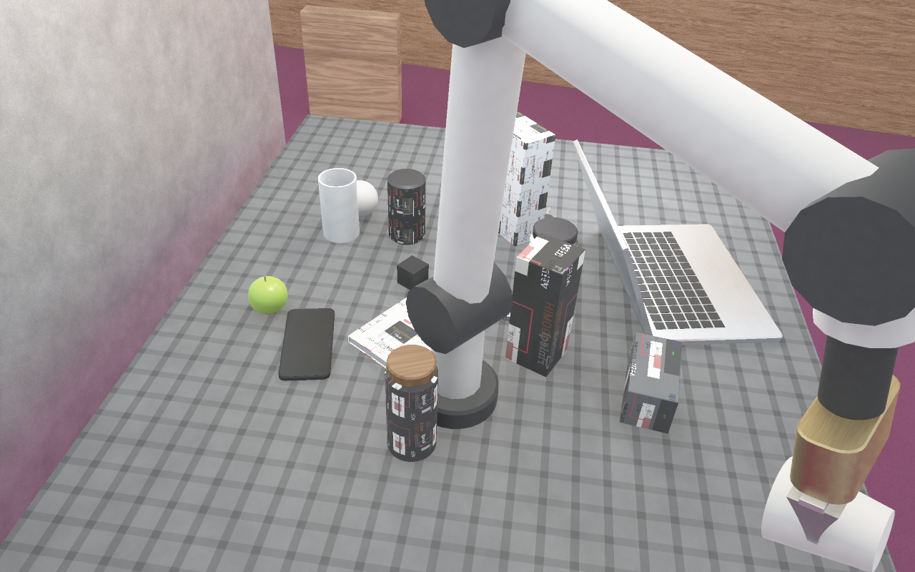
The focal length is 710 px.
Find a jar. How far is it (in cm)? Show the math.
Position in the image: (411, 402)
Endpoints: (386, 403), (437, 403)
Size in the image = 437 − 386 = 51 px
Actual size ≈ 6.0 cm
Distance = focal length × actual size ÷ size in the image = 710 × 6.0 ÷ 51 = 83.5 cm
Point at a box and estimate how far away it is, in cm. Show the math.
Position in the image: (652, 383)
Endpoints: (646, 428), (659, 337)
Size in the image = √((659 − 646)² + (428 − 337)²) = 92 px
Actual size ≈ 13.1 cm
Distance = focal length × actual size ÷ size in the image = 710 × 13.1 ÷ 92 = 101.1 cm
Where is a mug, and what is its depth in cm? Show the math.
Position in the image: (339, 204)
Endpoints: (336, 168), (341, 242)
Size in the image = √((341 − 336)² + (242 − 168)²) = 74 px
Actual size ≈ 13.1 cm
Distance = focal length × actual size ÷ size in the image = 710 × 13.1 ÷ 74 = 125.7 cm
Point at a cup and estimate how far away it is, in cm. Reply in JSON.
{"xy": [841, 538], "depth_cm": 57.7}
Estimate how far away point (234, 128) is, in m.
1.441
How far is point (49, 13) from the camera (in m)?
0.872
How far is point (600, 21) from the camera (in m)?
0.553
